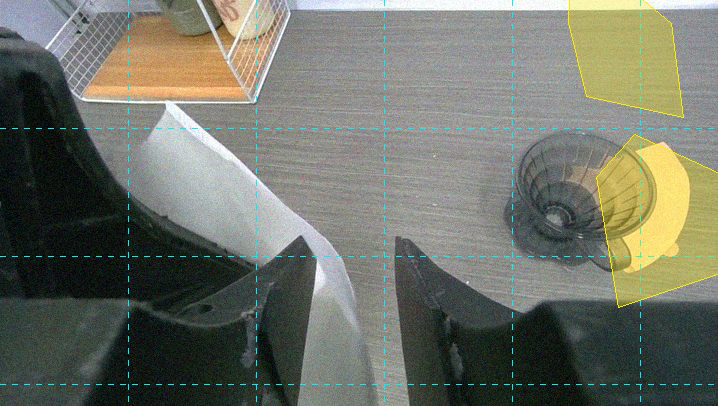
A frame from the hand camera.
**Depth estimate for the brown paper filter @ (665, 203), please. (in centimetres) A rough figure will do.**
Around 36 cm.

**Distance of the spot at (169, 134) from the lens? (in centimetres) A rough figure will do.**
12 cm or so.

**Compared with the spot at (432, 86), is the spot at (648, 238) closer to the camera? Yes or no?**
Yes.

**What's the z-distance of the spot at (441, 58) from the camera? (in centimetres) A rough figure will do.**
Close to 50 cm.

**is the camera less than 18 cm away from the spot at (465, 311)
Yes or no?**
Yes.

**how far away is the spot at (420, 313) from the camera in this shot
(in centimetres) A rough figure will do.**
Looks like 8 cm.

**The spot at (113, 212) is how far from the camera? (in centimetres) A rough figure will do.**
Roughly 9 cm.

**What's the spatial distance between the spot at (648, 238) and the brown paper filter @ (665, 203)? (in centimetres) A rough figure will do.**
roughly 4 cm

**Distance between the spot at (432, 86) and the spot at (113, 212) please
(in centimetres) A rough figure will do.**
45 cm

